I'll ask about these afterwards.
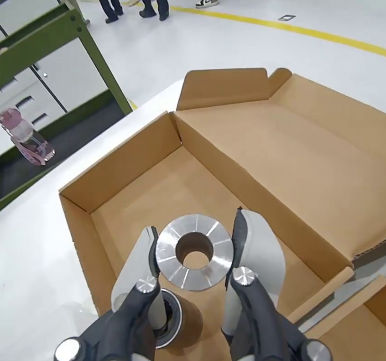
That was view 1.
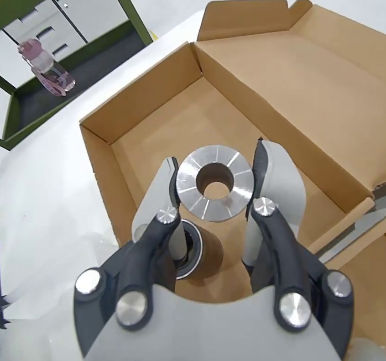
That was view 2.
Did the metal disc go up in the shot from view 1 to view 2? yes
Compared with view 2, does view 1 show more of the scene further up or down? up
